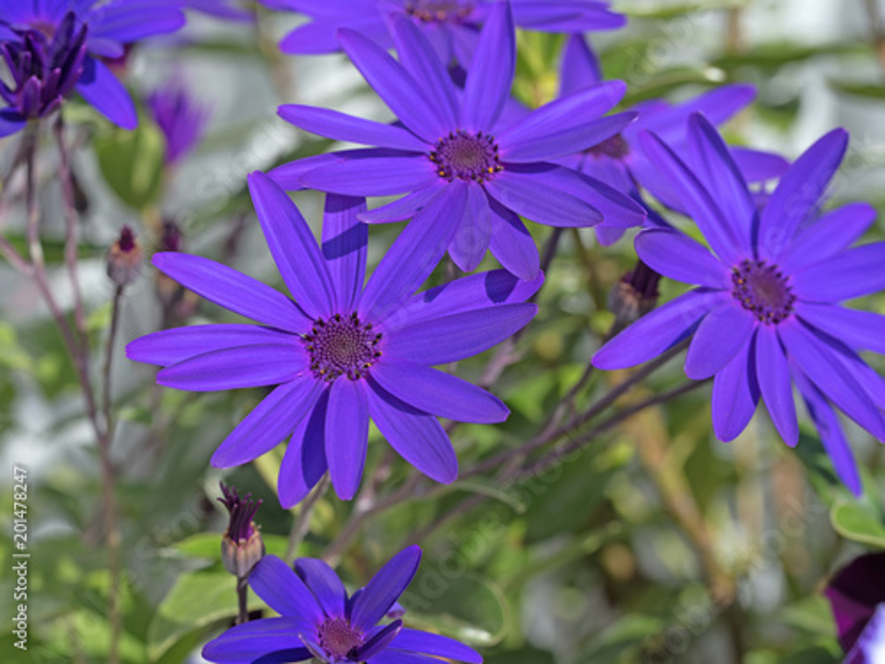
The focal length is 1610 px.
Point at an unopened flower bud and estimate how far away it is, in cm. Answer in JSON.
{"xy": [241, 533], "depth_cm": 23.5}
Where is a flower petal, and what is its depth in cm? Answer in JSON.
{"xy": [232, 291], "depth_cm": 23.5}
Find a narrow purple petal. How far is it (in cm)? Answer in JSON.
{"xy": [199, 342], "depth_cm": 23.1}
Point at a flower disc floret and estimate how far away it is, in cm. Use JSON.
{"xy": [342, 347], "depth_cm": 23.2}
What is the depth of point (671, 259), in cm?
23.8
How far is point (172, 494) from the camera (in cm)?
34.9
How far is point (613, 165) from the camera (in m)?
0.27
